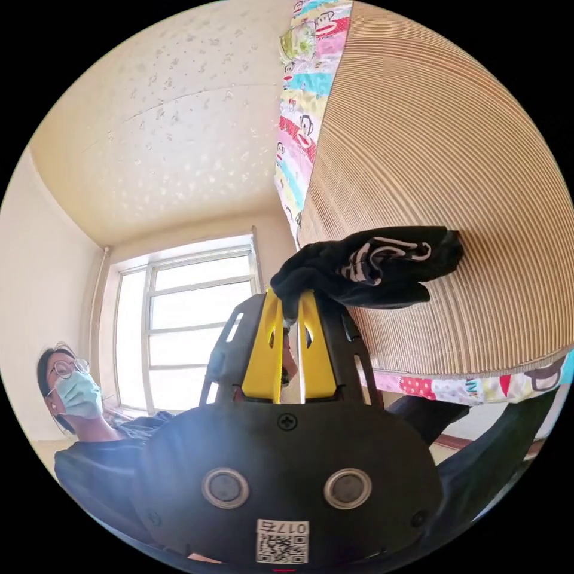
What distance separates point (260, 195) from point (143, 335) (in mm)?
1906

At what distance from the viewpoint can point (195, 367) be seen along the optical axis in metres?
1.402

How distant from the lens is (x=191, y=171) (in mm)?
1059

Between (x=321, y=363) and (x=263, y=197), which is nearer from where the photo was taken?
(x=321, y=363)

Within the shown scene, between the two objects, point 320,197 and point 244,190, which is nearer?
point 320,197

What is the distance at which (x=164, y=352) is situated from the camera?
1.396 meters

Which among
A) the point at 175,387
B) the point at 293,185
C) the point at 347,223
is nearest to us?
the point at 347,223

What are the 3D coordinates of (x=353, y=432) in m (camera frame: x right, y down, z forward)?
(0.021, 0.044, 0.040)

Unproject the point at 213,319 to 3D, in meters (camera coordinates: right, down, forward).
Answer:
(-0.736, 0.263, 1.558)

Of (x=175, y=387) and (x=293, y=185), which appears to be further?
(x=175, y=387)

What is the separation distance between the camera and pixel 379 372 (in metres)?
0.414

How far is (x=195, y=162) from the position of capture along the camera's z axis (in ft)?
3.248

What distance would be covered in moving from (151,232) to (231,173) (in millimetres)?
1187

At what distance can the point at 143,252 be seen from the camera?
4.762 ft

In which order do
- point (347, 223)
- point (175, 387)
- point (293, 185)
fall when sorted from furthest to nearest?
point (175, 387)
point (293, 185)
point (347, 223)

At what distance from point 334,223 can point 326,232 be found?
74 mm

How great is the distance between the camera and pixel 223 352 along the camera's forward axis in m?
0.073

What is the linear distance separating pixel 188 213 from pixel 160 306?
3.409 ft

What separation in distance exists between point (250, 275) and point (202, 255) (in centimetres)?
62.0

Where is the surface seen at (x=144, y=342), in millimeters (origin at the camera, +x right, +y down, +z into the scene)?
(-1516, 520, 1344)

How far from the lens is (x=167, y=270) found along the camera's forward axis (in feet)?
5.440

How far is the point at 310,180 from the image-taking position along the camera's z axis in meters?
0.665

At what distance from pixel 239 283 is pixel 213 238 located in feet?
1.792
